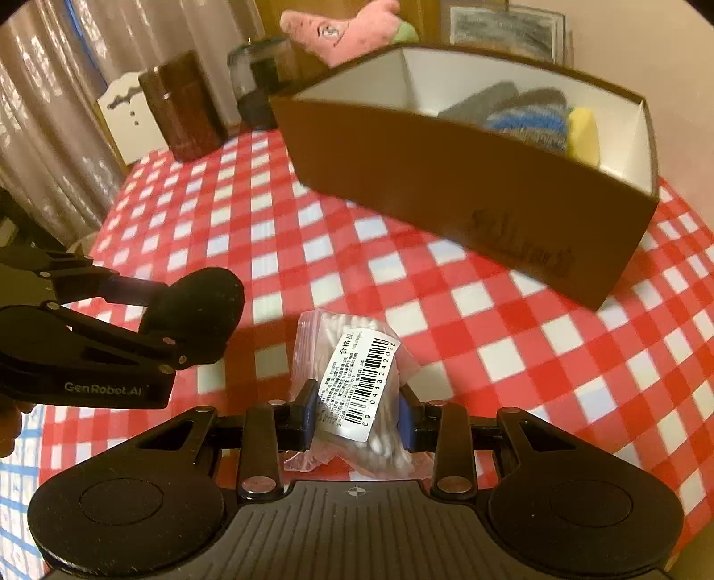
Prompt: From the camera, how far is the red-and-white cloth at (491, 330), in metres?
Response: 0.229 m.

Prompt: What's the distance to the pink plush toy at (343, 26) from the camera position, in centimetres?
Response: 40.3 cm.

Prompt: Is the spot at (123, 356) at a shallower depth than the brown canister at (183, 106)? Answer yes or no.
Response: Yes.

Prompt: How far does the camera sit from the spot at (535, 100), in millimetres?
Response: 239 mm.

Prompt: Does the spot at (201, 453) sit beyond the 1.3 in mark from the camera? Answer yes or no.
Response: Yes.

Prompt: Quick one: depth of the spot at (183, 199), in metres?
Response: 0.420 m.

